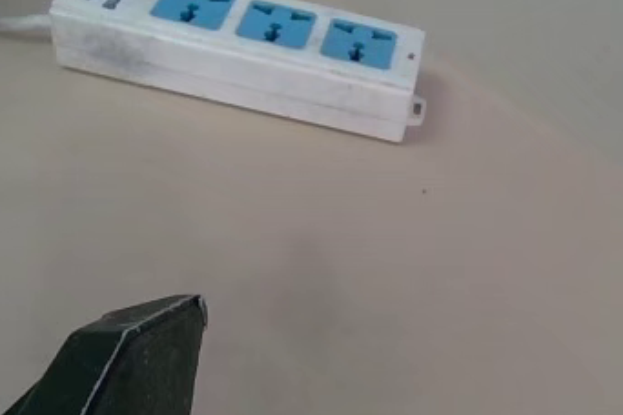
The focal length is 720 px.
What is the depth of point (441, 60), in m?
0.384
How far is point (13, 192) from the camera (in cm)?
28.9
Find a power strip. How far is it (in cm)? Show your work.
Position in the image: (135, 22)
Edges: (53, 3), (414, 86)
Apparent size = √((414 − 53)² + (86 − 3)²) = 370 px
Physical size ≈ 16.1 cm
Depth = focal length × physical size ÷ apparent size = 720 × 16.1 ÷ 370 = 31.3 cm
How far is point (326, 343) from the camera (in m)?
0.268
